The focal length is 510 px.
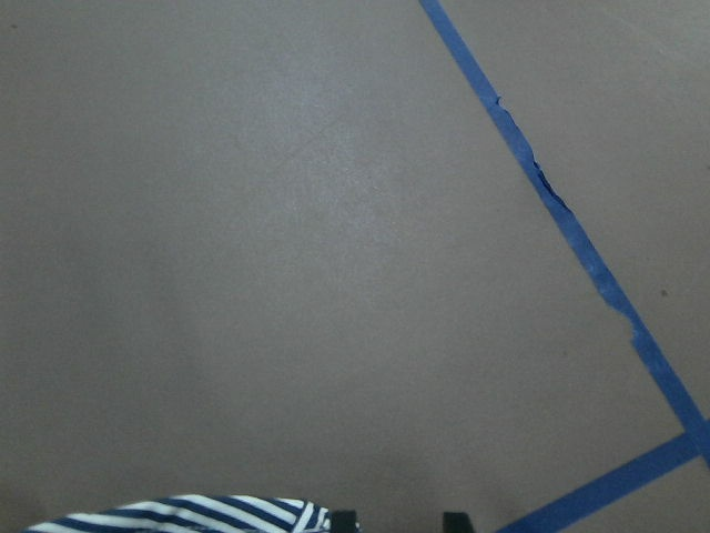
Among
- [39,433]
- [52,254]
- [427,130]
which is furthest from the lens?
[427,130]

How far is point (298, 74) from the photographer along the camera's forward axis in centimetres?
26.9

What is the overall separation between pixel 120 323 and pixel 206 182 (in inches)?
2.98

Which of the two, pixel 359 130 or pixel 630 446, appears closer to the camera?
pixel 630 446

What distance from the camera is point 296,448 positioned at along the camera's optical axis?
20.6cm

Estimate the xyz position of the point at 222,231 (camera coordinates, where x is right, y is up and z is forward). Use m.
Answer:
(-0.062, 0.015, 0.237)

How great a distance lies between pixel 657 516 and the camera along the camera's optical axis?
0.199 m

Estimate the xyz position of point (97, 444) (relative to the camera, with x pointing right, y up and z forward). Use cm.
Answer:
(-10.3, -7.2, 20.4)

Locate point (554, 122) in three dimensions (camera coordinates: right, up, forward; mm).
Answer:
(101, 72, 261)

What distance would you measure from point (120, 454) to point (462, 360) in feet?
0.472

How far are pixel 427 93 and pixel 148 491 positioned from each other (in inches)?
8.78

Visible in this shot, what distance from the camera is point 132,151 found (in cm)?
25.1

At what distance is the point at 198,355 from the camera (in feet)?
0.713

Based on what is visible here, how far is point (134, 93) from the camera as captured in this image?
0.864 feet

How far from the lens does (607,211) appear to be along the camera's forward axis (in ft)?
0.802

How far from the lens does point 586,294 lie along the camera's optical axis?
23.0 centimetres

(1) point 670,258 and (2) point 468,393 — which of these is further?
(1) point 670,258

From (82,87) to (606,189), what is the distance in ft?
0.880

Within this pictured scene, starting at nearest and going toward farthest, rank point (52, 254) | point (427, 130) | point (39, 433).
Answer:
point (39, 433) → point (52, 254) → point (427, 130)

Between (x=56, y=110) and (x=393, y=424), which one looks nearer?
(x=393, y=424)

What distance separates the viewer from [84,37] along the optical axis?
27.5cm

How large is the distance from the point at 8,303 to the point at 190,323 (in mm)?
81
